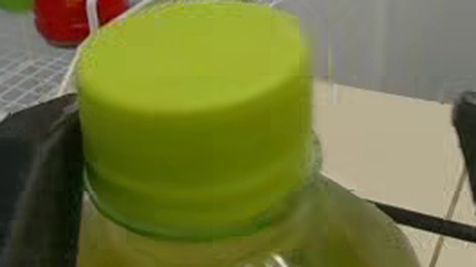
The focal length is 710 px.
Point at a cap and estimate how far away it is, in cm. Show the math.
Pixel: (195, 91)
Endpoints: (82, 122), (311, 116)
Apparent size = √((311 − 82)² + (122 − 116)²) = 229 px
True size ≈ 2.8 cm
Depth = focal length × true size / apparent size = 710 × 2.8 / 229 = 8.7 cm
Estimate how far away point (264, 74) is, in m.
0.083
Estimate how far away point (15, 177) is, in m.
0.075
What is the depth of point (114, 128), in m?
0.082
